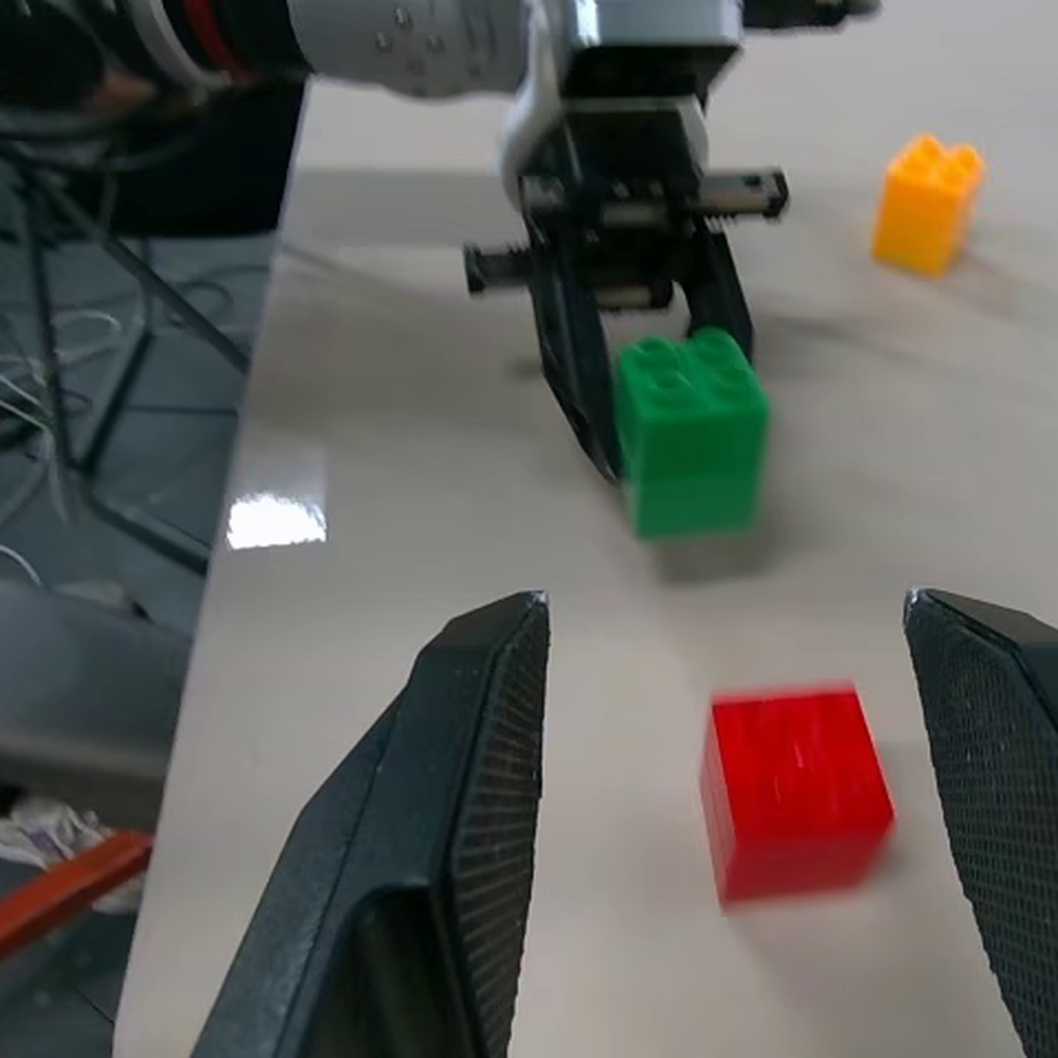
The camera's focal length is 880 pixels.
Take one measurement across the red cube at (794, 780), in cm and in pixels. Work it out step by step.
Real span ~ 4.1 cm
Edge pixels: (782, 692), (811, 892)
Span in pixels = sqrt((811 - 782)**2 + (892 - 692)**2) = 202 px
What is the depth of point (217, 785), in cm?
19.4
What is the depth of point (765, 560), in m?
0.24
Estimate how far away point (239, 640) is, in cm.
21.9
